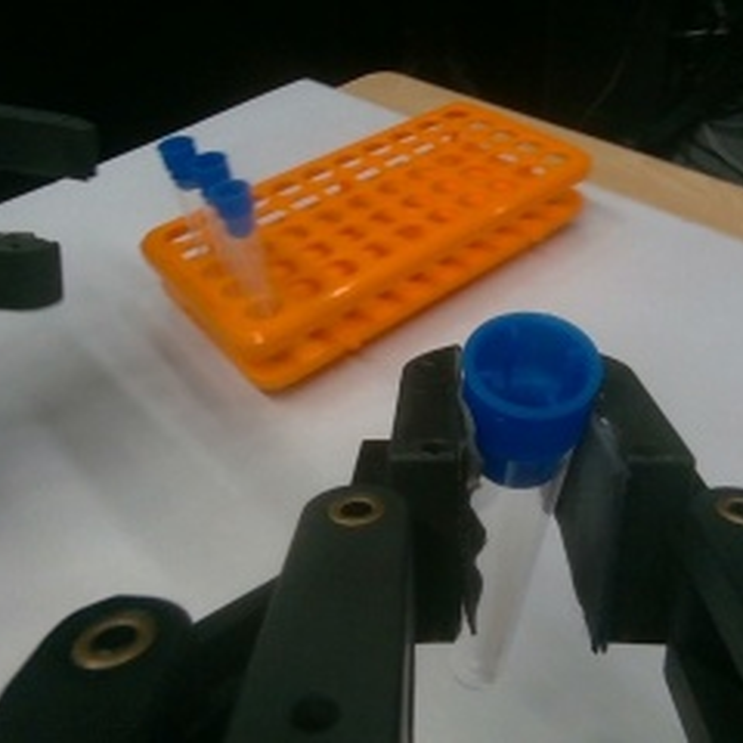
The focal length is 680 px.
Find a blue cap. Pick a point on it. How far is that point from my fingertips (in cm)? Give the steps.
Where the fingertips would meet: pixel (498, 410), depth ≈ 11.2 cm
Blue cap: pixel (534, 373), depth ≈ 9.4 cm
Ahead = object depth - fingertip depth = 9.4 - 11.2 = -1.8 cm
Right of the fingertips ≈ 0.4 cm
Down from the fingertips ≈ -0.6 cm
Distance = √(ahead² + right² + down²) = √((-1.8)² + 0.4² + (-0.6)²) = 1.9 cm
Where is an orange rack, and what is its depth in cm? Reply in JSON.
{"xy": [410, 208], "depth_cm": 37.0}
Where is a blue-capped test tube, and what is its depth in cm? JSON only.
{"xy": [230, 193], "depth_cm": 27.4}
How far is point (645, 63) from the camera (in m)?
1.490
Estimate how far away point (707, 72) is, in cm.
174.6
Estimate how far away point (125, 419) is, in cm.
33.5
